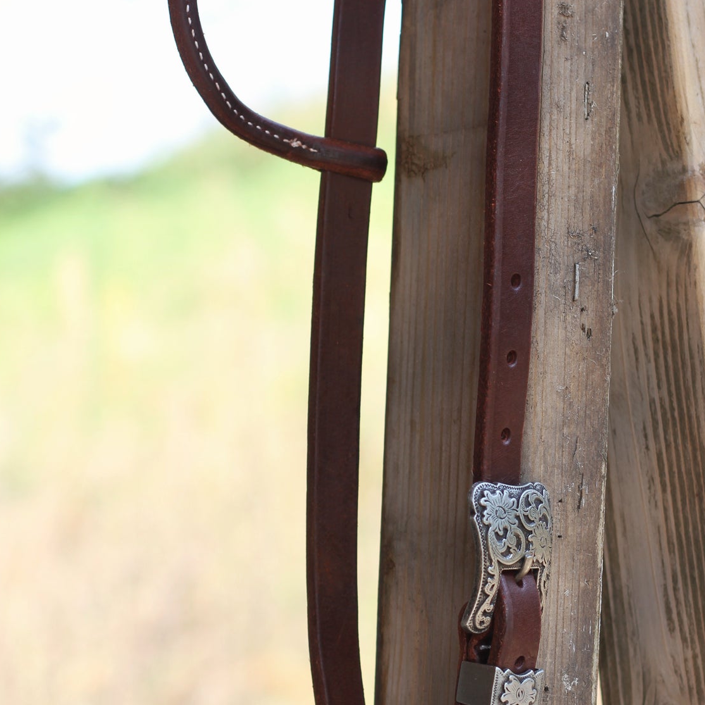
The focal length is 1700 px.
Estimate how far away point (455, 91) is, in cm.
58.7
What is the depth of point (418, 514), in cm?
59.2
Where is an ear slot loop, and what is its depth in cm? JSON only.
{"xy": [190, 3], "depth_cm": 57.0}
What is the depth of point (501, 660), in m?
0.541
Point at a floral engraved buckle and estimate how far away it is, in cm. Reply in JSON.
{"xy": [507, 542], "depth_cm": 54.2}
